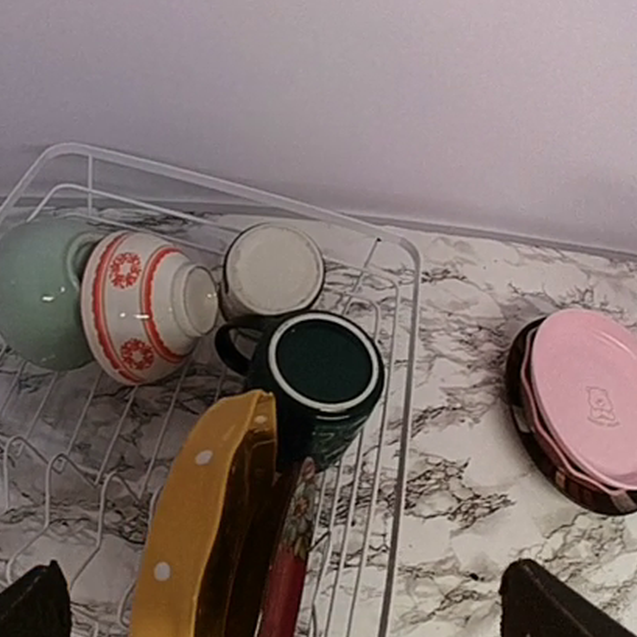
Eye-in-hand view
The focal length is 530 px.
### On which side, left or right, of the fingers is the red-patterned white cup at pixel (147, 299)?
left

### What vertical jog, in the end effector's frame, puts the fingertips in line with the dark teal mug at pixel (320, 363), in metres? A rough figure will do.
0.06 down

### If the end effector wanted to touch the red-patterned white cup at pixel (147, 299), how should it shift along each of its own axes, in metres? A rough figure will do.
0.09 to the left, 0.03 down and 0.25 forward

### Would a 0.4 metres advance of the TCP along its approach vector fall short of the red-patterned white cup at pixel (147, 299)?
No.

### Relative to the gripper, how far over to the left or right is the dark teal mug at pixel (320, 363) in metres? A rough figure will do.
0.02 to the right

